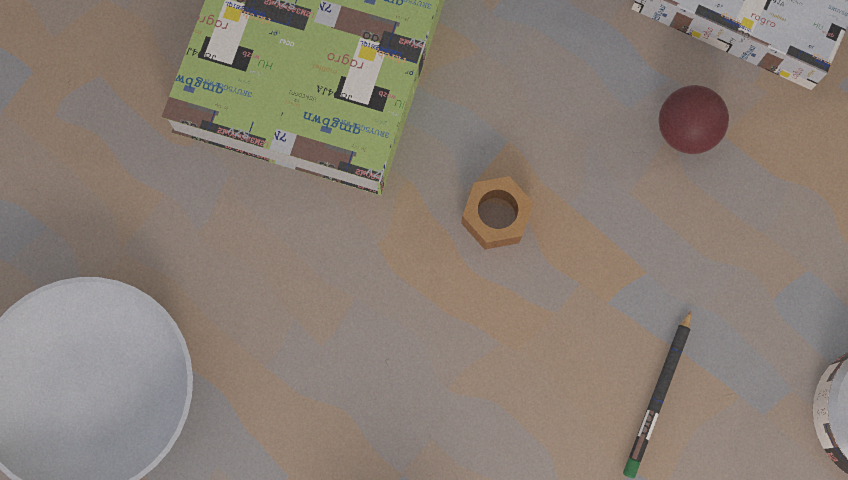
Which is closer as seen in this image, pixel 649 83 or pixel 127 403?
pixel 127 403

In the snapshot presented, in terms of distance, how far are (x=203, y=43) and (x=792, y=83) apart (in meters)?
0.377

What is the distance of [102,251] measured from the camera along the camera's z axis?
2.357 ft

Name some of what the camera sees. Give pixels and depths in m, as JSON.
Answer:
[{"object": "bowl", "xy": [90, 382], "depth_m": 0.696}, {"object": "ball", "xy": [693, 119], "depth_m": 0.698}]

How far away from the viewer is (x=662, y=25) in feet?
2.477

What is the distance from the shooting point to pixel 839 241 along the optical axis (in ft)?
2.376

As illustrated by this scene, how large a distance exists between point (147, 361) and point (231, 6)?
0.226 metres

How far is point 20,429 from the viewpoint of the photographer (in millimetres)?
682

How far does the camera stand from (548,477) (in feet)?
2.265

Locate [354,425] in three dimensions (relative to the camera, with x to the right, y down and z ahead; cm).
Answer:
(-4.2, 11.2, 69.6)

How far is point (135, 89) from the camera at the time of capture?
2.434ft

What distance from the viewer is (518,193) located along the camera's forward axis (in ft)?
2.322

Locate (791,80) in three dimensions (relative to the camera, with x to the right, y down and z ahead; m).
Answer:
(0.237, -0.103, 0.746)

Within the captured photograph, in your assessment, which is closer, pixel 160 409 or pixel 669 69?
pixel 160 409

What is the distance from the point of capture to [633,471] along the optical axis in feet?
2.245

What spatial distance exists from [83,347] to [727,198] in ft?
1.346

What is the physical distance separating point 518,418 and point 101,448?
0.821 ft

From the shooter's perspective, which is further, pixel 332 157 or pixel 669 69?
pixel 669 69
